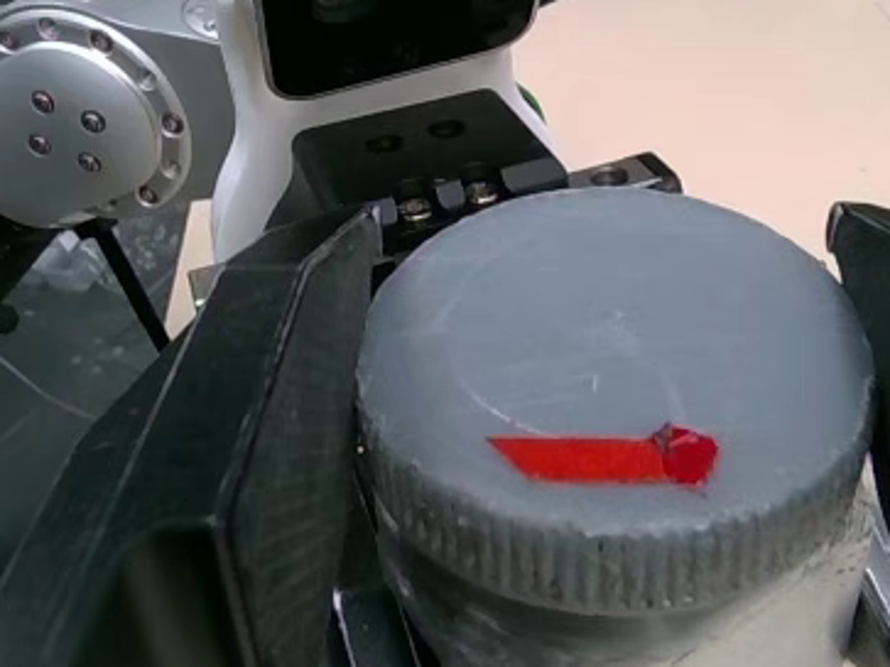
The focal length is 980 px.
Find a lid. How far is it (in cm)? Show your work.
Position in the image: (592, 317)
Opposite edges: (361, 400), (869, 400)
Size in pixels = 869 - 361 = 508 px
Actual size ~ 4.3 cm
Distance from the camera = focal length * actual size / size in pixels = 980 * 4.3 / 508 = 8.3 cm
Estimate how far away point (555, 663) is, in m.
0.079
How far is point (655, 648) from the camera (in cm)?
7.7
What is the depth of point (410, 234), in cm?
13.7
